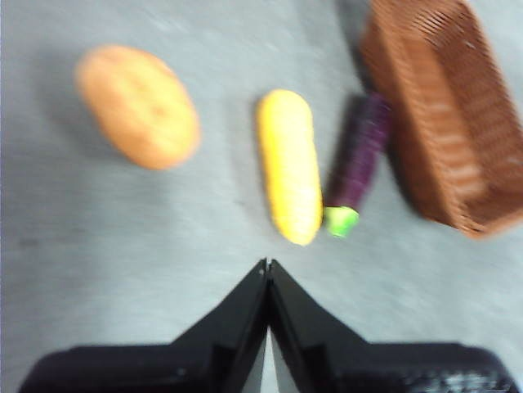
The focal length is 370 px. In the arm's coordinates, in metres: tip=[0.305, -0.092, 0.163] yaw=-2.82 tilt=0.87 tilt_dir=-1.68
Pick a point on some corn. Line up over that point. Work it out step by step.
Corn: at (289, 165)
Where the gripper would land: (172, 314)
Error right in the image ≈ 0.074 m
Error up in the image ≈ 0.114 m
Image right, in the arm's axes = (cos(yaw), sin(yaw)) = (cos(-2.82), sin(-2.82)) = (-0.949, -0.316)
Image up, in the arm's axes = (-sin(yaw), cos(yaw)) = (0.316, -0.949)
Move = error right * image right + error up * image up = 0.074 * (-0.949, -0.316) + 0.114 * (0.316, -0.949) = (-0.034, -0.132) m
Goal = tip + move = (0.305, -0.092) + (-0.034, -0.132) = (0.271, -0.224) m
Distance to move = sqrt((-0.034)^2 + (-0.132)^2) = 0.136 m
Lined up before the move (within 0.02 m)? 0.136 >= 0.02, so no
